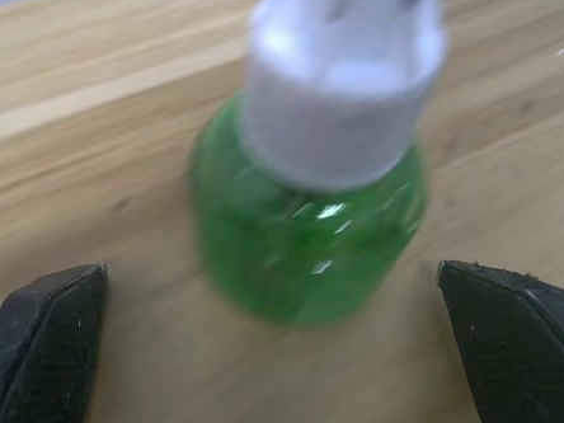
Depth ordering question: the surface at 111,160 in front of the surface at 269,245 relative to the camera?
No.
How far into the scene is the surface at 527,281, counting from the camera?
0.084 metres.
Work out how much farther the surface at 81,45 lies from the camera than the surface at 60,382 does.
0.073 metres.
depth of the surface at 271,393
0.092 metres.
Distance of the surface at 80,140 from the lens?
0.122 metres.
